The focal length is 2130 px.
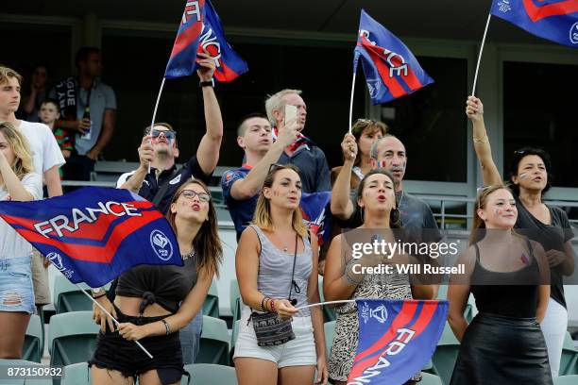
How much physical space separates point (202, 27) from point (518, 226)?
7.27 ft

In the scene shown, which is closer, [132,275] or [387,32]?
[132,275]

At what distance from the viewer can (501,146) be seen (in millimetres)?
25141

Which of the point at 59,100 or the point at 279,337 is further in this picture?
the point at 59,100

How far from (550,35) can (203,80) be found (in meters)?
2.52

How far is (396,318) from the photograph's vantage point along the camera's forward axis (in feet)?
34.9

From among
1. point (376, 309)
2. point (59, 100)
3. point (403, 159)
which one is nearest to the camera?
point (376, 309)

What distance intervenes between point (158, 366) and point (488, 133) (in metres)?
14.7

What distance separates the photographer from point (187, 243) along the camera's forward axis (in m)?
11.7

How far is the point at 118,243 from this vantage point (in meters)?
11.2

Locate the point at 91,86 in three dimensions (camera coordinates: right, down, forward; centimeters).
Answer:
(-197, -106, 2120)

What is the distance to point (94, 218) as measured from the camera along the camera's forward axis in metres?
11.2

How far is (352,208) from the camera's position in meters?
12.5

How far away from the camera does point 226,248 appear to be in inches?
746

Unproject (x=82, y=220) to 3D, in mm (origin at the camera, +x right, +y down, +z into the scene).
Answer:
(-1079, 146, 11141)

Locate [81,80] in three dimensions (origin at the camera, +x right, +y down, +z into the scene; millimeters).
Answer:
(-2056, -1110, 21125)

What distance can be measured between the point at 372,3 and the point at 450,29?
5.88 ft

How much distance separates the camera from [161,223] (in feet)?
36.7

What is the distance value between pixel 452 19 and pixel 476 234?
1245 cm

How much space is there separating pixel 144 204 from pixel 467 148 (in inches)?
558

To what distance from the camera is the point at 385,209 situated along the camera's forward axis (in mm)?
11711

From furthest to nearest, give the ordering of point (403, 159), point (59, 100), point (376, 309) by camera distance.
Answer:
point (59, 100) > point (403, 159) > point (376, 309)

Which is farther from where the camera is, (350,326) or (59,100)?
(59,100)
